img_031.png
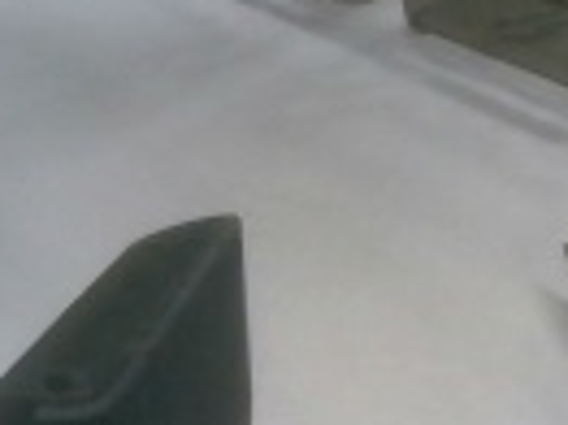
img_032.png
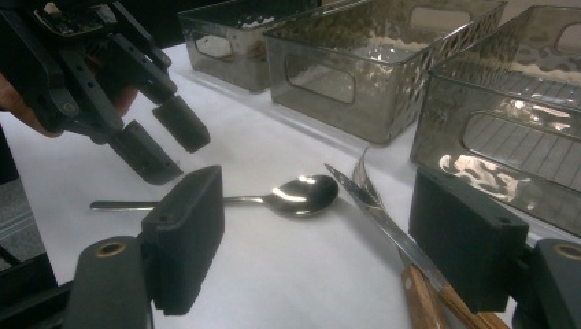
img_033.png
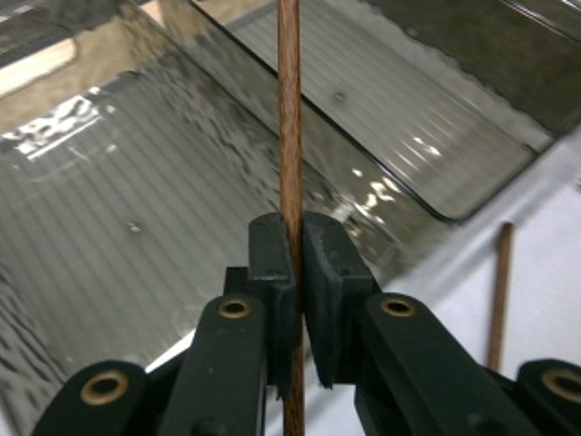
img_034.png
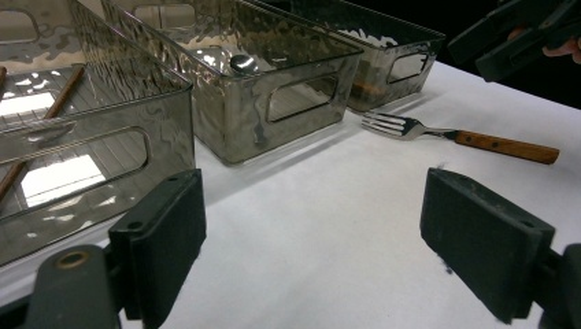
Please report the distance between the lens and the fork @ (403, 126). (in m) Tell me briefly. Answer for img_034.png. 0.310 m, roughly.
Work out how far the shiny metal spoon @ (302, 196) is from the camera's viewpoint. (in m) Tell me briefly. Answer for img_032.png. Looks like 0.209 m.
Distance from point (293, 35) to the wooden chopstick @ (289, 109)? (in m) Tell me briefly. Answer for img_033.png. Just about 0.019 m.
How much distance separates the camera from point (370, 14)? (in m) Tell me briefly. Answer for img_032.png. It's about 0.448 m away.
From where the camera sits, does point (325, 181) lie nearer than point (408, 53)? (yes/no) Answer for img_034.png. Yes.
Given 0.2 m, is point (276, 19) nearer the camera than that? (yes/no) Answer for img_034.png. No.
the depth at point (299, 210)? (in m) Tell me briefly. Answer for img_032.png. It's about 0.207 m away.
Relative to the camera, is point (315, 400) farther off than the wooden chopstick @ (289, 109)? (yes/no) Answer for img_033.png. Yes.
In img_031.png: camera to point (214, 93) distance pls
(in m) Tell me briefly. Somewhere near 0.336 m.
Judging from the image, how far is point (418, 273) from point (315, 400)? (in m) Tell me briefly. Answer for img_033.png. It comes to 0.097 m.
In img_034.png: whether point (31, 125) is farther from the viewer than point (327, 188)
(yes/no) No.
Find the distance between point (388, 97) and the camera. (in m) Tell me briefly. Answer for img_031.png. It's roughly 0.313 m from the lens.
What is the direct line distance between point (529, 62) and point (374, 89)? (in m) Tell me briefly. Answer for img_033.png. It comes to 0.100 m.
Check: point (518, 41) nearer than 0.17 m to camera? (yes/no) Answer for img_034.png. No.
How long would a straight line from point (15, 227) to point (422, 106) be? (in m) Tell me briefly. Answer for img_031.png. Approximately 0.128 m.
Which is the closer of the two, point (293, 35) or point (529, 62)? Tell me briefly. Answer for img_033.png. The nearer one is point (293, 35).
